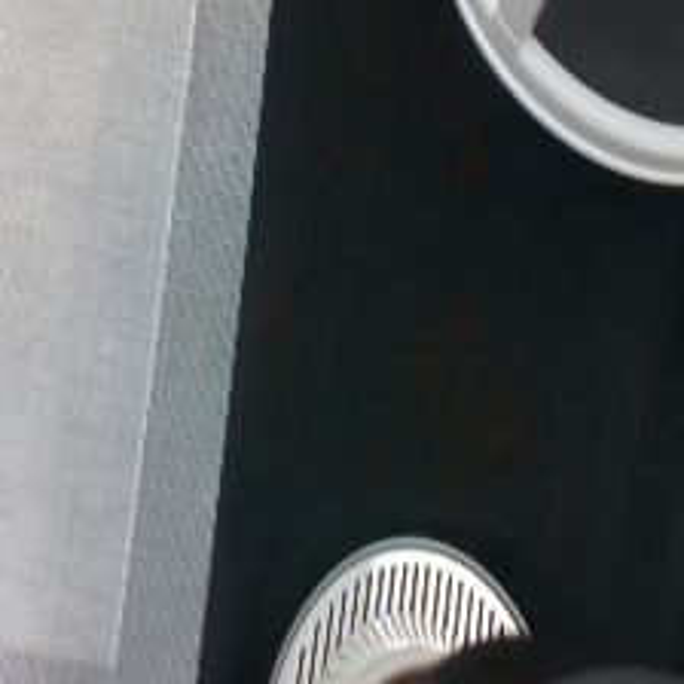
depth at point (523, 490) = 41.0 cm
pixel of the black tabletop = (383, 306)
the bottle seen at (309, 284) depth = not in this picture
